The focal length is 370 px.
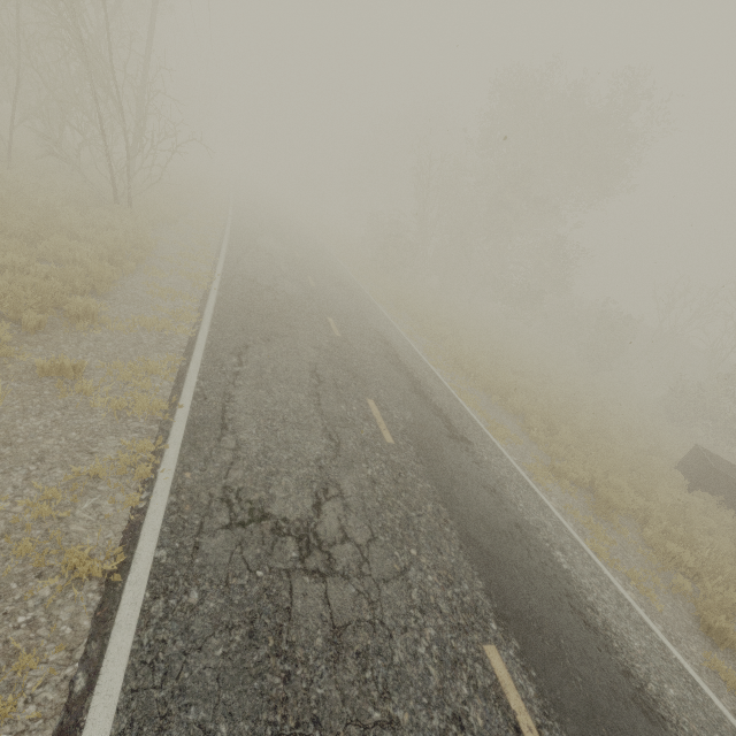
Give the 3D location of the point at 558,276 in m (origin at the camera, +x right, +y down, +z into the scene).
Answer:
(14.53, -6.98, 28.09)

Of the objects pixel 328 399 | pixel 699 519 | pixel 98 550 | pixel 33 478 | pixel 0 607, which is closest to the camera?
pixel 0 607

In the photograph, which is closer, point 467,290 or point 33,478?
point 33,478

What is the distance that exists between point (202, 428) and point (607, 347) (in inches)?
1171

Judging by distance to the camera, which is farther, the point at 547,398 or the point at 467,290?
the point at 467,290

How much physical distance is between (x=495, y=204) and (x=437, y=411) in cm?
2133

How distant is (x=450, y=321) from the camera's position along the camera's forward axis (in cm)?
2245

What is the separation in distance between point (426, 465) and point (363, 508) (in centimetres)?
202

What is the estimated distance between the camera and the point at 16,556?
328 cm

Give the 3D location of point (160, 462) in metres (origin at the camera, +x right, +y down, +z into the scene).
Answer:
(-2.62, 1.20, 4.65)

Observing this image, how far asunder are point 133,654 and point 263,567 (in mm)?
1258

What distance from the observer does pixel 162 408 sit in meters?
5.60

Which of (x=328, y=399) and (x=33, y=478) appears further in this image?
(x=328, y=399)

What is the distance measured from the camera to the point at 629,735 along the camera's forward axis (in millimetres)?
3912

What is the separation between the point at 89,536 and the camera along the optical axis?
367 cm

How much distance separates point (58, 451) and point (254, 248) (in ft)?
47.6

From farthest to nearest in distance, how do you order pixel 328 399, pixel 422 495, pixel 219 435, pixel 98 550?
pixel 328 399
pixel 422 495
pixel 219 435
pixel 98 550

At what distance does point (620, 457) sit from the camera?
11703 mm

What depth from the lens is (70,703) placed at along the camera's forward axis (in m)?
2.62

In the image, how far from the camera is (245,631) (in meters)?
3.33

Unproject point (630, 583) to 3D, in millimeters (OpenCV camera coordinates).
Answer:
(4781, 3923, 6695)

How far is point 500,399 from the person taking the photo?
43.1 feet

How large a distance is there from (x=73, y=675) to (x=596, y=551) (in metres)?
8.03
